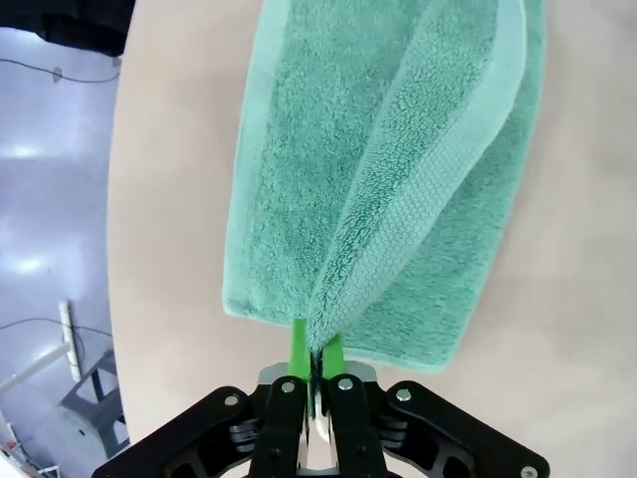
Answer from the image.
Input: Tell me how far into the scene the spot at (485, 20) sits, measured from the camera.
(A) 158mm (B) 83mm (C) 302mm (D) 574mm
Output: A
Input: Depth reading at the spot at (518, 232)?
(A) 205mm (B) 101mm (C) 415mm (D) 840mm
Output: A
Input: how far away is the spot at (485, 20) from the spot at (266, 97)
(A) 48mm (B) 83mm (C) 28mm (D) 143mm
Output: D
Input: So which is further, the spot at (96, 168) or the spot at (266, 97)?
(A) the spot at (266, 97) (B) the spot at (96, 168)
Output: B
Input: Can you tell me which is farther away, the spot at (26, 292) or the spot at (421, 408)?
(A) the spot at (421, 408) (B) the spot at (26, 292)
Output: B
